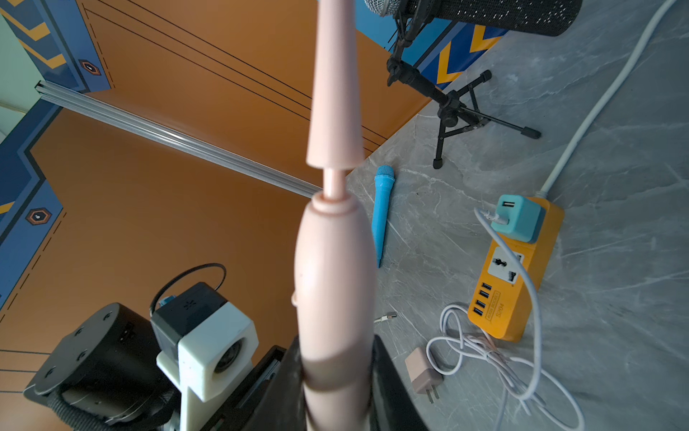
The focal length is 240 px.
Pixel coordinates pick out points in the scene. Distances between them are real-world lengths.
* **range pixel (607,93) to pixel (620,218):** 13 centimeters
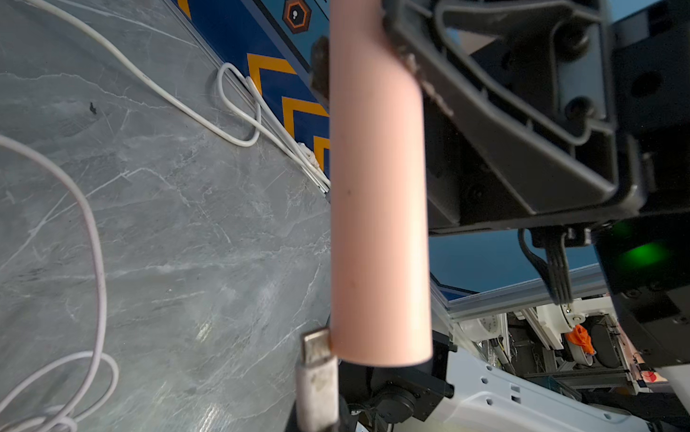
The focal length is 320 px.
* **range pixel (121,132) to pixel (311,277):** 28 centimeters
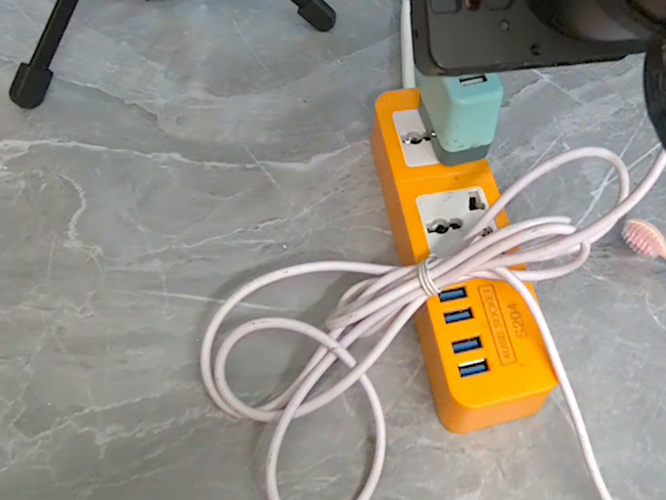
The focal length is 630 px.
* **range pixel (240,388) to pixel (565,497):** 14 centimeters
